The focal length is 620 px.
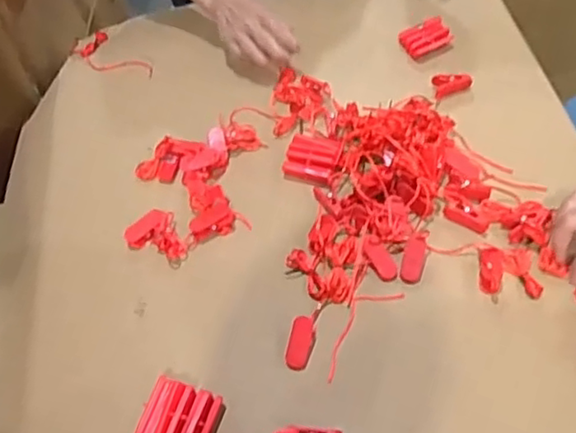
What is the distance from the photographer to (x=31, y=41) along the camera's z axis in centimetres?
111.0

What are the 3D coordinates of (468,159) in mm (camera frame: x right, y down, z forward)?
(203, -64, 707)

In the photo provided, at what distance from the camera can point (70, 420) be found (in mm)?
585

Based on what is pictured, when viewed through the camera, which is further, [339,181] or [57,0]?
[57,0]

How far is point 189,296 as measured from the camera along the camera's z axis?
2.156 feet

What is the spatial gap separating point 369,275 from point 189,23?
0.545 m

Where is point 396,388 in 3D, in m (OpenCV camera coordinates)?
(0.103, 0.164, 0.594)

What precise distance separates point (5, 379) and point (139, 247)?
0.192 meters

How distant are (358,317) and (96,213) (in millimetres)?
327

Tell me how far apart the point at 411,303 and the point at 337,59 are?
0.375 m

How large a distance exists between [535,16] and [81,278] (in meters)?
0.792

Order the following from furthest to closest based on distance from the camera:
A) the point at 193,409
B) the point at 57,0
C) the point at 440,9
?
1. the point at 57,0
2. the point at 440,9
3. the point at 193,409

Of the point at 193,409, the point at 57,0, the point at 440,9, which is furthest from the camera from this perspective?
the point at 57,0

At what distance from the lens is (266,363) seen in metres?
0.609

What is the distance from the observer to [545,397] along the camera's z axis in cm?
56.8

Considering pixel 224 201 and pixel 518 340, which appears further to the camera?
pixel 224 201

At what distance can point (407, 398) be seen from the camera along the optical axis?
0.590m

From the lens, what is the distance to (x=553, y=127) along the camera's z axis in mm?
742

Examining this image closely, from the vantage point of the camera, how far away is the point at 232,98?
82.7cm

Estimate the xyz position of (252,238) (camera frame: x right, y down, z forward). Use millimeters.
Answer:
(-39, 25, 695)

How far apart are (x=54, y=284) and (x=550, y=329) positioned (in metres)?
0.512

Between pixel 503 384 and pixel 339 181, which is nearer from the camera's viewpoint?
pixel 503 384

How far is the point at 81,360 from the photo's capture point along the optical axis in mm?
623
